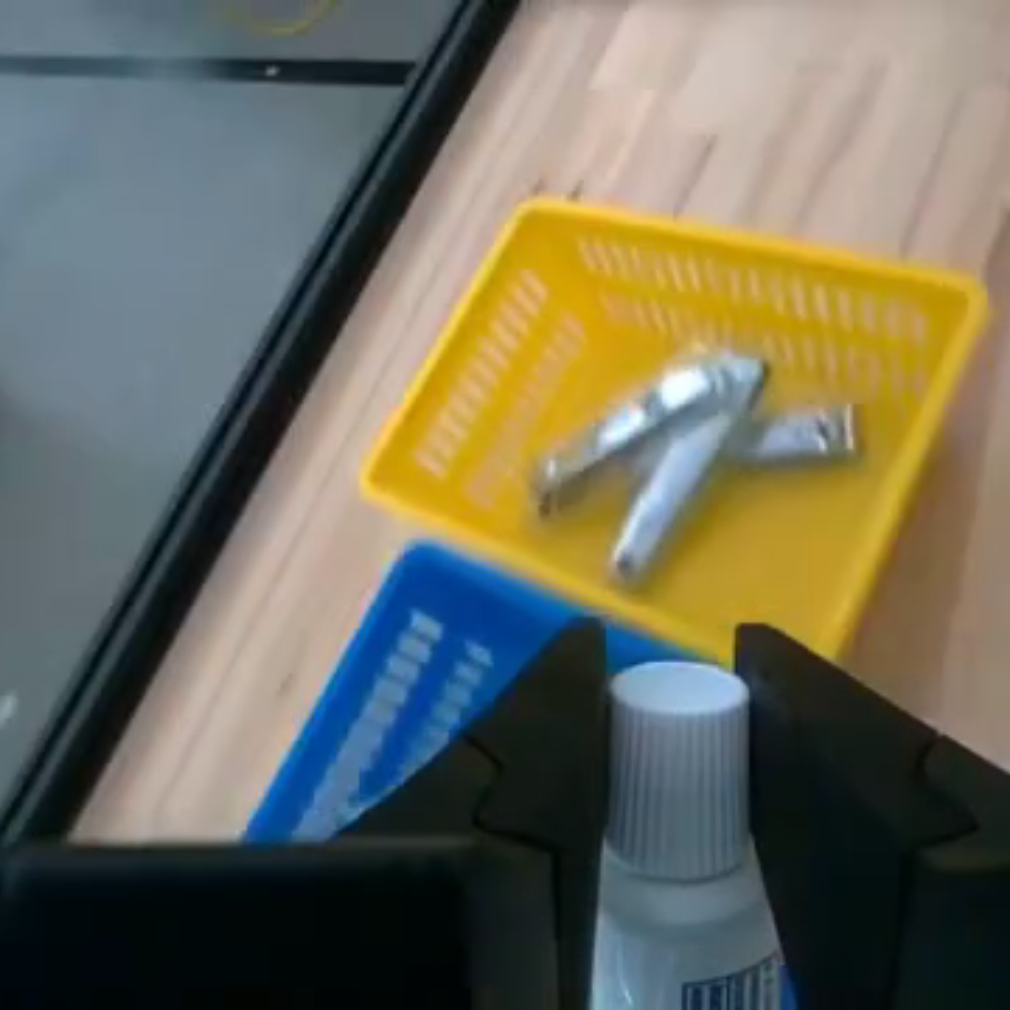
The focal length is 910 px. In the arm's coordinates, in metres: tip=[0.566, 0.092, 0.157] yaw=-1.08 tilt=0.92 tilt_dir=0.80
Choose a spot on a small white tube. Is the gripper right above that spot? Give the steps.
Small white tube: pixel (680, 815)
Going straight down, the gripper lands at: (675, 671)
Gap right in the image ≈ 0.004 m
Gap up in the image ≈ -0.019 m
Image right, in the arm's axes = (cos(yaw), sin(yaw)) = (cos(-1.08), sin(-1.08)) = (0.471, -0.882)
Image up, in the arm's axes = (-sin(yaw), cos(yaw)) = (0.882, 0.471)
Move = gap right × image right + gap up × image up = 0.004 × (0.471, -0.882) + (-0.019) × (0.882, 0.471) = (-0.015, -0.012) m
Goal = tip + move = (0.566, 0.092) + (-0.015, -0.012) = (0.551, 0.080) m
Distance to move = √((-0.015)² + (-0.012)²) = 0.019 m
Lined up (within 0.02 m)? 0.019 < 0.02, so yes
